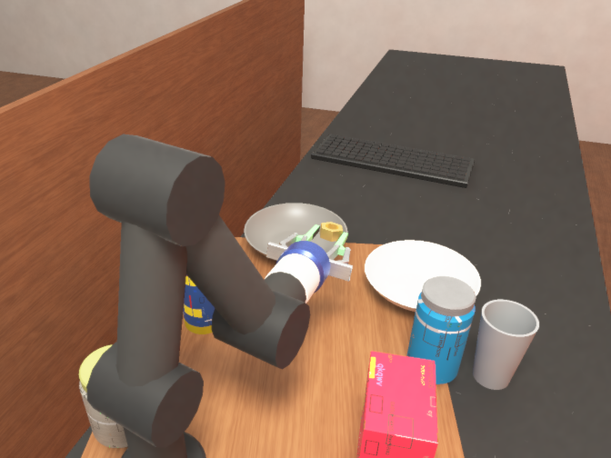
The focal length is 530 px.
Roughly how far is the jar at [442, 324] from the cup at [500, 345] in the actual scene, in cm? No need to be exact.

8 cm

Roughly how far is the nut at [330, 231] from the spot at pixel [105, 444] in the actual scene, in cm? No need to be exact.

42 cm

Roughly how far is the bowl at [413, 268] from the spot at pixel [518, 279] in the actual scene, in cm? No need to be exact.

17 cm

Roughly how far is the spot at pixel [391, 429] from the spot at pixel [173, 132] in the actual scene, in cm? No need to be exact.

106 cm

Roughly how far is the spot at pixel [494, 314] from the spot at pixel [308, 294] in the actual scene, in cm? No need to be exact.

26 cm

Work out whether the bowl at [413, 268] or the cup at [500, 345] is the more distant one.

the bowl

